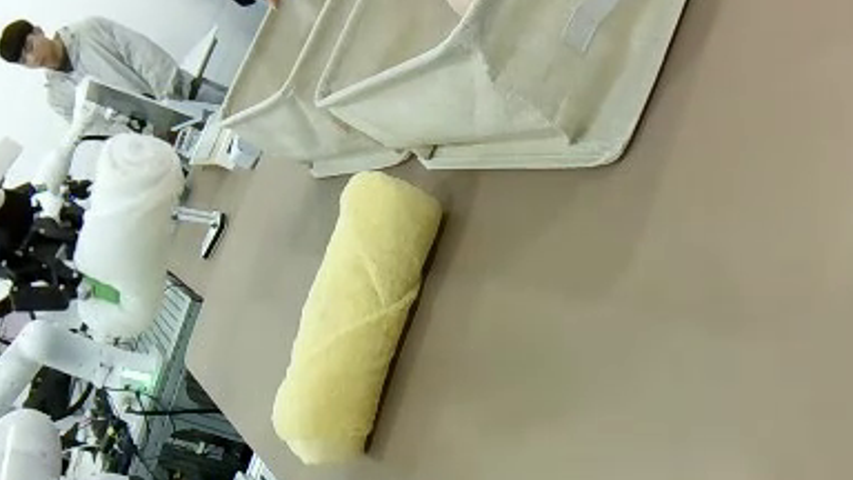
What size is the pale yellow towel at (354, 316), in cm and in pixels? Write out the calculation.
Real size ≈ 22.1 cm
Edges: (306, 460), (401, 180)
Apparent size = sqrt((401 - 306)^2 + (460 - 180)^2) = 296 px
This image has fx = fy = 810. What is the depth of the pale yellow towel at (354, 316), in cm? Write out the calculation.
Depth = focal length * real size / apparent size = 810 * 22.1 / 296 = 60.5 cm
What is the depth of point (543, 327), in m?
0.487
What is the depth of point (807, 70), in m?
0.380
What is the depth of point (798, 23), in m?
0.393
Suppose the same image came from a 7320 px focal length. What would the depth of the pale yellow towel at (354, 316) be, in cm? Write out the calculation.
Depth = focal length * real size / apparent size = 7320 * 22.1 / 296 = 546.5 cm
